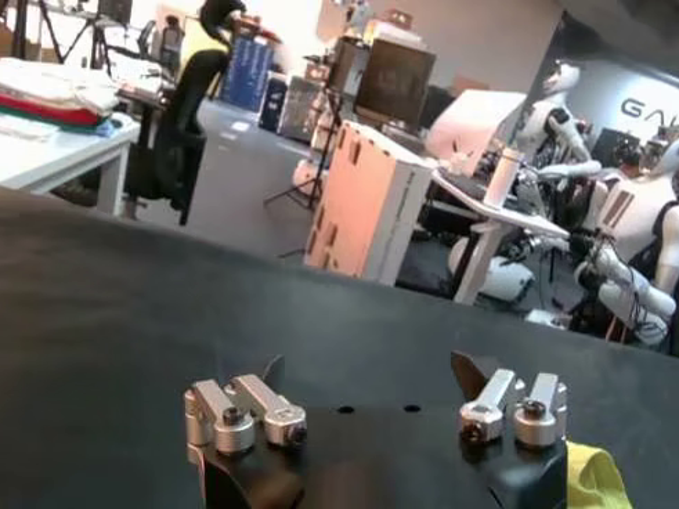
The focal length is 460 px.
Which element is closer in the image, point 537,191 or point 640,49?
point 537,191

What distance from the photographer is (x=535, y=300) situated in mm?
3291

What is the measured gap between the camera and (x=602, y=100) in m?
6.90

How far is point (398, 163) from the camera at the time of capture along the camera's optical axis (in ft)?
3.91

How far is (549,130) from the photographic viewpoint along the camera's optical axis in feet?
8.97

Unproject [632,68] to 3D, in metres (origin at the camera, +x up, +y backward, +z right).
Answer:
(2.749, -6.564, 4.342)

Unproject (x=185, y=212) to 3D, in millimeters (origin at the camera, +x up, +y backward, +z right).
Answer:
(180, -1969, -658)

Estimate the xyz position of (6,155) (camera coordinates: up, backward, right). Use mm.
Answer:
(138, -645, -467)

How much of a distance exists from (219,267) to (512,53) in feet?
26.60

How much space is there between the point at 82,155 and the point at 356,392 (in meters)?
0.67

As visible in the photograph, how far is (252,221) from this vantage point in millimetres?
2987

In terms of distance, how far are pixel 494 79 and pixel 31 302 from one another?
817.3 centimetres

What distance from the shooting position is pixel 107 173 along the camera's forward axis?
1.05 metres

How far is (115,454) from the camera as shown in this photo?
0.908ft

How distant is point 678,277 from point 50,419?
83.05 inches

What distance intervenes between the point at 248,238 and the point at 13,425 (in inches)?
98.06

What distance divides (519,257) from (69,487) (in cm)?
225.0

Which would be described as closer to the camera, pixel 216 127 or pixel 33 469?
pixel 33 469

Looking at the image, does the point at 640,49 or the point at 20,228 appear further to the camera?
the point at 640,49

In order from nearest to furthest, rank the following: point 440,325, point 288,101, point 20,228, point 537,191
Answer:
point 20,228
point 440,325
point 537,191
point 288,101

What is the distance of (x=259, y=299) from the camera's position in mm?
496

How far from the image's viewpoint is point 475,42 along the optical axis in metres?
7.20

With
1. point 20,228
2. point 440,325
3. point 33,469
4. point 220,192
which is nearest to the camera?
point 33,469
